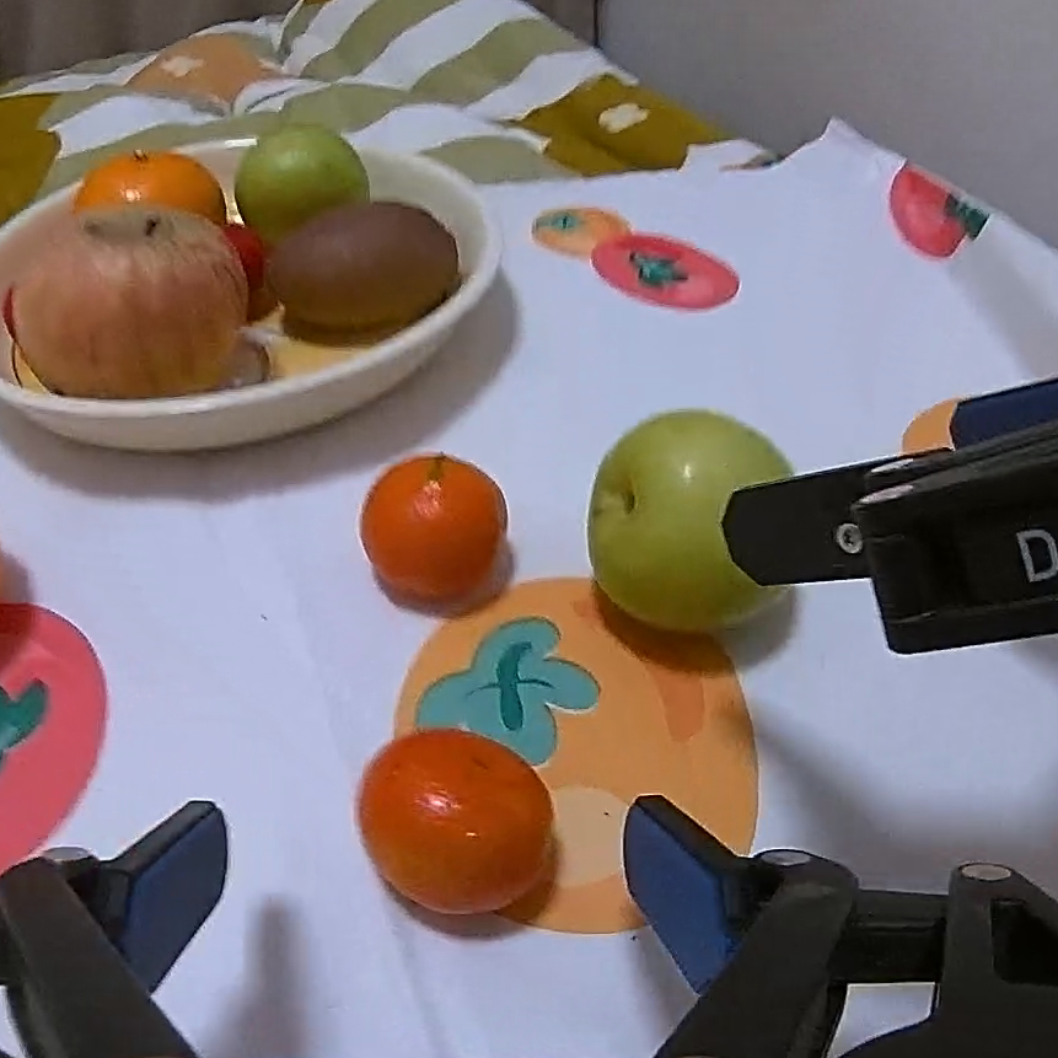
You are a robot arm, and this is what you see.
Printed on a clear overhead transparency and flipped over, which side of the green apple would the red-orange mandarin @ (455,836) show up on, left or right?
Right.
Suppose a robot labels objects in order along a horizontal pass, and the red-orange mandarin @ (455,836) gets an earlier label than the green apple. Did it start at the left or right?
Left.
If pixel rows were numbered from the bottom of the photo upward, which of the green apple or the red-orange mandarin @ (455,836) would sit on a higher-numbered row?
The green apple.
